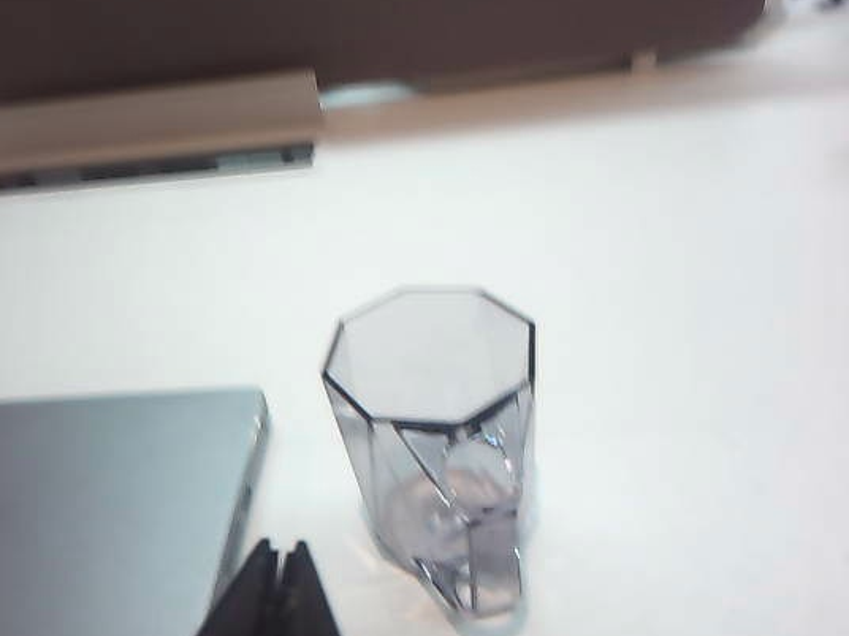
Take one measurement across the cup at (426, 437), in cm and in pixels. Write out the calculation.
True size ≈ 12.3 cm
Edge pixels: (424, 585), (430, 289)
Size in pixels = √((430 - 424)² + (585 - 289)²) = 296 px
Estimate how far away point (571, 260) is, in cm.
47.2
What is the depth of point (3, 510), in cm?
34.3
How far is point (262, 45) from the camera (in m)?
0.708
